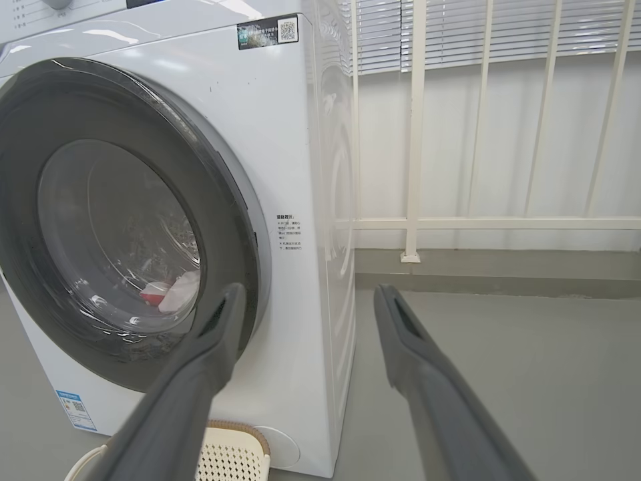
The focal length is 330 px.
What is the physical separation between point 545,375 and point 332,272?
0.61 meters

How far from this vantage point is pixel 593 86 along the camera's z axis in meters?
0.98

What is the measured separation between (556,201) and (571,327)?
436mm

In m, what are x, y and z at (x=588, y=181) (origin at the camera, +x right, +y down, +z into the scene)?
(0.866, -0.191, 1.083)

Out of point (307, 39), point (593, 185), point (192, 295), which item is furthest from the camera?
point (593, 185)

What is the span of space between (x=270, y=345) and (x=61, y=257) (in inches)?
14.94

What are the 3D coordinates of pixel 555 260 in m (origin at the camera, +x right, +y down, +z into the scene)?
(0.798, 0.070, 1.145)

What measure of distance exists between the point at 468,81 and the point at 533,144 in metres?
0.29

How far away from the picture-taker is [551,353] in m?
0.82

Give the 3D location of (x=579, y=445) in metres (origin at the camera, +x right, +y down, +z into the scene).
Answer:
(0.464, 0.368, 0.588)

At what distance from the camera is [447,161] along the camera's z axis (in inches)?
44.47

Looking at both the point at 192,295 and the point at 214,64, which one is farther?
the point at 192,295

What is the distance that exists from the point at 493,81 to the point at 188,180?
3.436 ft

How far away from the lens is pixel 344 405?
2.157ft

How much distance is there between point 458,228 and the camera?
45.86 inches

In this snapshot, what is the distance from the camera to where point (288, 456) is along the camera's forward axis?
1.756ft

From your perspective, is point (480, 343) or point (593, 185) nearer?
point (480, 343)

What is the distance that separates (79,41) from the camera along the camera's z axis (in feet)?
1.18

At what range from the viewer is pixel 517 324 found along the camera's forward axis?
935 millimetres

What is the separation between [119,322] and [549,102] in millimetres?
1282

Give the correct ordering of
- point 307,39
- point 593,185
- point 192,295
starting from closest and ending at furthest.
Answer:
point 307,39 → point 192,295 → point 593,185

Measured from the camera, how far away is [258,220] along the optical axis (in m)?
0.39
